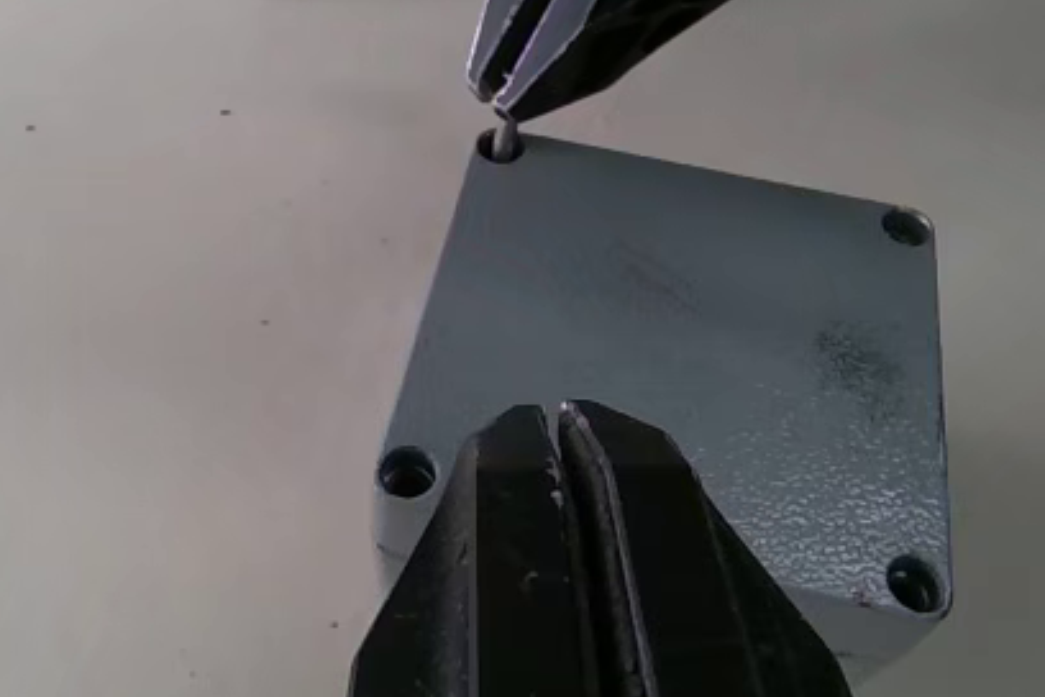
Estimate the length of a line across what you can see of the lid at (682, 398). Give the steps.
Actual span ≈ 7.4 cm
Opposite edges: (413, 344), (945, 451)
Span in pixels = √((945 − 413)² + (451 − 344)²) = 543 px
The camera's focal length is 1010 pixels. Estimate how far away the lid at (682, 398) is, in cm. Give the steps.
Distance from the camera = focal length × actual span / span in pixels = 1010 × 7.4 / 543 = 13.8 cm
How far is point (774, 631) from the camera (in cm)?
6.4
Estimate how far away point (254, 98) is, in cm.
25.2
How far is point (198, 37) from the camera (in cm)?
26.4
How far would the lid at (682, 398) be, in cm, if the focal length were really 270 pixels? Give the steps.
Distance from the camera = focal length × actual span / span in pixels = 270 × 7.4 / 543 = 3.7 cm
